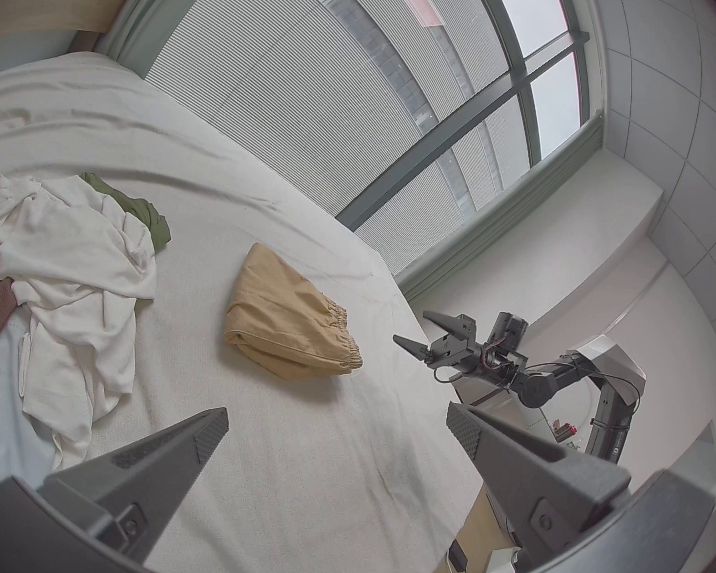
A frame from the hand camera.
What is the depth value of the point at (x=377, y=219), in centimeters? Approx. 153.6 cm
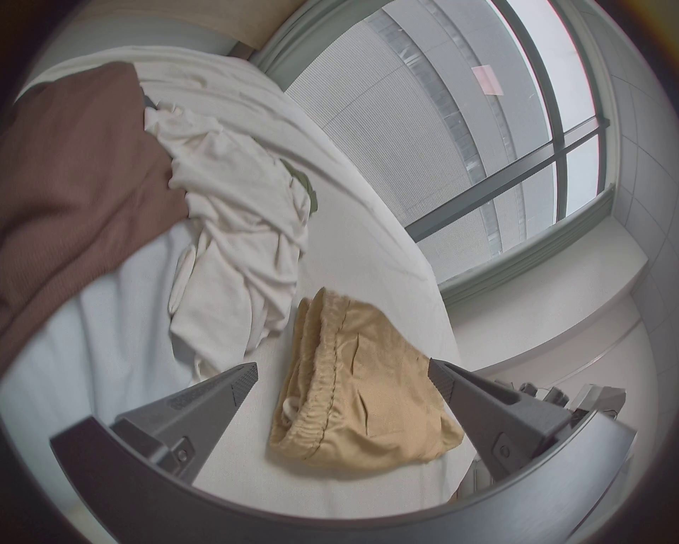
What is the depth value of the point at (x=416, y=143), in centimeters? Approx. 100.8 cm
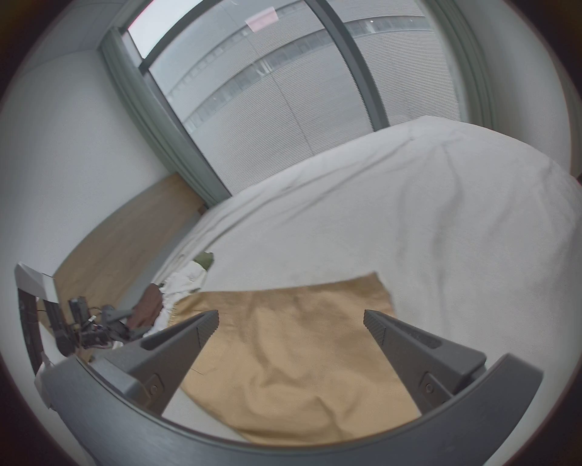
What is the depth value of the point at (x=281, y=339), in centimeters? Approx. 21.7 cm
